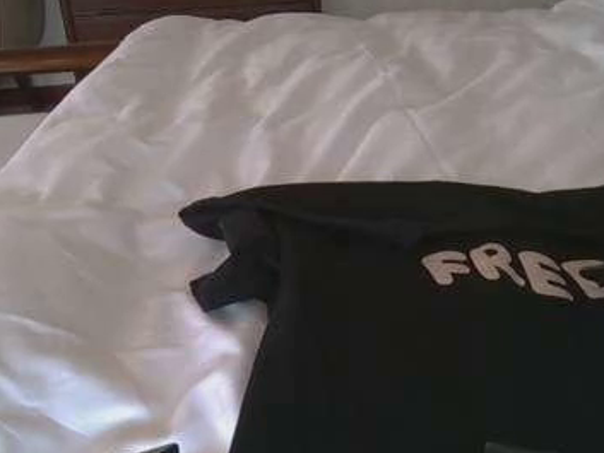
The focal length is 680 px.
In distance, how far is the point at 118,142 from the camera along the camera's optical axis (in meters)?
0.76

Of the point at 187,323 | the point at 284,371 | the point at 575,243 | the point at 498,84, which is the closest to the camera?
the point at 284,371

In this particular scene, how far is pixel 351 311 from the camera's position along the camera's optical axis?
0.44m

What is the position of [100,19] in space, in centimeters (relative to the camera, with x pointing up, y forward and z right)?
(90.9, 309.4, -89.5)

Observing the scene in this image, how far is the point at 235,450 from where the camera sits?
319 millimetres

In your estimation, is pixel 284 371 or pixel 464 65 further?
pixel 464 65

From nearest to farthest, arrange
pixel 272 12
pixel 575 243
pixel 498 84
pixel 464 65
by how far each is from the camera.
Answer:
pixel 575 243 < pixel 498 84 < pixel 464 65 < pixel 272 12

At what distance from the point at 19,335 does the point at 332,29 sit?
1.16m

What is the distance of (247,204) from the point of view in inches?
22.48

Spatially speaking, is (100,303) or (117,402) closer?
(117,402)

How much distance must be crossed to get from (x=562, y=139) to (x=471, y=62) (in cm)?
40.3

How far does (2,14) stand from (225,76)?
2184mm

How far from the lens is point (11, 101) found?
3517 mm

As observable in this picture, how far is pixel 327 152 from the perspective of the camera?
75.8cm

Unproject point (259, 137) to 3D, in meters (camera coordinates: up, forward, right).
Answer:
(0.103, 0.811, -0.050)

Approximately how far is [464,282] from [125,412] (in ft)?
0.82

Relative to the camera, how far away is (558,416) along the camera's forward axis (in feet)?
1.19

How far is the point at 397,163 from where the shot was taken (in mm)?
718

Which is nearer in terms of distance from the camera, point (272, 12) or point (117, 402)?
point (117, 402)

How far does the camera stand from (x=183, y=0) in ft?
10.14

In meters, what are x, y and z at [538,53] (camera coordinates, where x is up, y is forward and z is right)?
(0.291, 1.187, 0.401)

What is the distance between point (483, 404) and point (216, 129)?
0.55 metres

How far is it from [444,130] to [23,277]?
509mm
